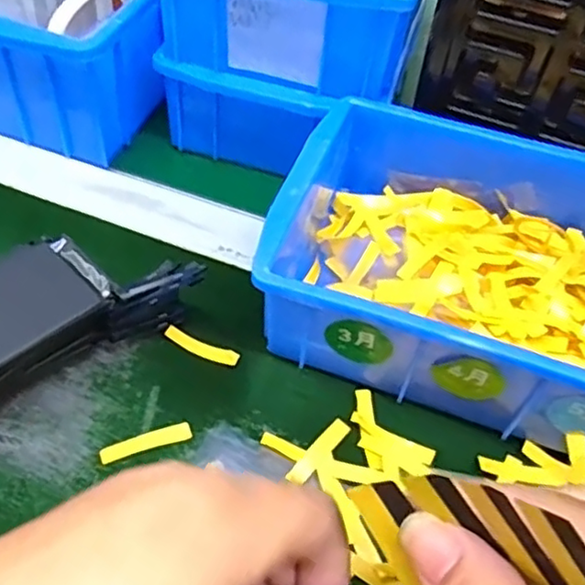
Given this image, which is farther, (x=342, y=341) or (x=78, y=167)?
(x=78, y=167)

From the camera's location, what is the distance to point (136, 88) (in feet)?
1.235

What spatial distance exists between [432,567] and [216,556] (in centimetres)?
5.2

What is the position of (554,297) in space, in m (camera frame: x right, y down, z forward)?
(0.118, 0.003, 0.308)

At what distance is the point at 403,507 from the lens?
0.167 meters

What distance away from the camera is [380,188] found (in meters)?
0.366

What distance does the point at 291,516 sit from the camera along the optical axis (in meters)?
0.173

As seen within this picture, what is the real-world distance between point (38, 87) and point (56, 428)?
195mm

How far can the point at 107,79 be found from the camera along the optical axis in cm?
35.4

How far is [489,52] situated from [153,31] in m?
0.177

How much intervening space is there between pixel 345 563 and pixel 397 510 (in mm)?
39

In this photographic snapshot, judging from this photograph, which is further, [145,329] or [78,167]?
[78,167]

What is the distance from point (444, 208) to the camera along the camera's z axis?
1.131ft

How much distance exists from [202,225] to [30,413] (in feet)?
0.463

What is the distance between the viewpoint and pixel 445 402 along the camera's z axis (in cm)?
29.3

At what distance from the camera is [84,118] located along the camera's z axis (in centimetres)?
36.7

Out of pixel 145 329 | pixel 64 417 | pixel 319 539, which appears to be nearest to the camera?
pixel 319 539

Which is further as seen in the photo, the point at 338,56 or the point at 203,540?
the point at 338,56

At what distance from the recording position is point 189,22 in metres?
0.340

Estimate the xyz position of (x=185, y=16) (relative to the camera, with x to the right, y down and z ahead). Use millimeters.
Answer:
(-55, -141, 337)

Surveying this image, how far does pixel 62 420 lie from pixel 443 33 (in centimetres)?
24.6

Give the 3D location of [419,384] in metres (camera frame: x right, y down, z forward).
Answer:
(0.055, 0.041, 0.293)

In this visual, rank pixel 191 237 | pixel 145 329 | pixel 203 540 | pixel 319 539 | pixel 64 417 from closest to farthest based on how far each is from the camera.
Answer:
pixel 203 540 → pixel 319 539 → pixel 64 417 → pixel 145 329 → pixel 191 237
